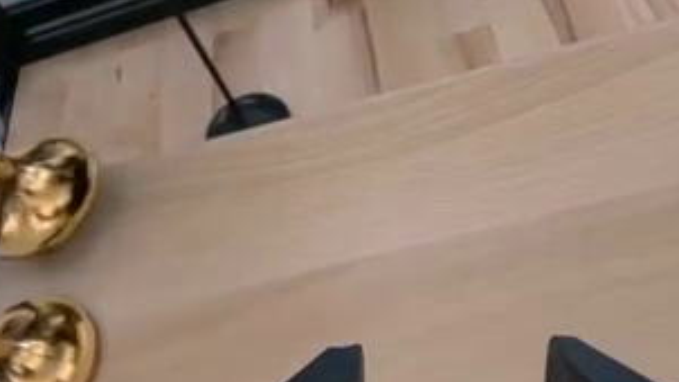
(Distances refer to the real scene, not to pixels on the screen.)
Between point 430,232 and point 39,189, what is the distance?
0.185 meters

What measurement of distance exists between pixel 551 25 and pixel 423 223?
0.306 metres

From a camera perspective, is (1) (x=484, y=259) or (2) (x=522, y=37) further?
(2) (x=522, y=37)

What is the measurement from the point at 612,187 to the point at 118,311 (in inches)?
8.61

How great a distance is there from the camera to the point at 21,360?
11.89 inches

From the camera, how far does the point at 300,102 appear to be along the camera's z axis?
1.904 feet

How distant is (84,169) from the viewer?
0.362 metres

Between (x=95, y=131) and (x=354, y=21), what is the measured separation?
236mm

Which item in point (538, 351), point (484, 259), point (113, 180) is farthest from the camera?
point (113, 180)

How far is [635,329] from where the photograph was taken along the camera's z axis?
0.828 ft

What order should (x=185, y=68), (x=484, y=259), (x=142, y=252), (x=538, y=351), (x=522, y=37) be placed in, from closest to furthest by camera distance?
(x=538, y=351), (x=484, y=259), (x=142, y=252), (x=522, y=37), (x=185, y=68)

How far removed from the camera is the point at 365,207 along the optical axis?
319 mm

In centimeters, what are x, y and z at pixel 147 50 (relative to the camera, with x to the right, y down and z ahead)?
(-17.0, -12.4, 67.6)

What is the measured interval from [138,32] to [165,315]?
0.439 m

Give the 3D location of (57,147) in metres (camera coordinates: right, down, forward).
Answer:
(-0.138, -0.021, 0.371)

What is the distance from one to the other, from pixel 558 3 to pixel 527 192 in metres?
0.312

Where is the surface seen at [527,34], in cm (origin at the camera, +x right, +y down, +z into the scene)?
(14.2, -11.7, 55.0)

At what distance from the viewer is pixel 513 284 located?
0.909 feet

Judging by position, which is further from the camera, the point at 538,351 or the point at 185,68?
the point at 185,68

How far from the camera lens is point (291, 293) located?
0.306m

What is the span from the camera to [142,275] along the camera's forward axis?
33.5cm

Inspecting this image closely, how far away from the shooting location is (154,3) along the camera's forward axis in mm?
693
